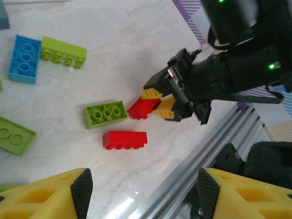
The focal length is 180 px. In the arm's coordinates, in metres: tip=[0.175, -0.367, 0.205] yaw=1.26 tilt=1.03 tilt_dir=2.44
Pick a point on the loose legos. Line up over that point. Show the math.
Loose legos: pixel (105, 113)
Going straight down, the gripper lands at: (68, 190)
Gap right in the image ≈ 0.035 m
Gap up in the image ≈ 0.113 m
Image right, in the arm's axes = (cos(yaw), sin(yaw)) = (cos(1.26), sin(1.26)) = (0.306, 0.952)
Image up, in the arm's axes = (-sin(yaw), cos(yaw)) = (-0.952, 0.306)
Move = gap right * image right + gap up * image up = 0.035 * (0.306, 0.952) + 0.113 * (-0.952, 0.306) = (-0.097, 0.068) m
Target = tip + move = (0.175, -0.367) + (-0.097, 0.068) = (0.078, -0.299) m
Length of the move = sqrt((-0.097)^2 + 0.068^2) = 0.118 m
Lined up before the move (within 0.02 m)? 0.118 >= 0.02, so no
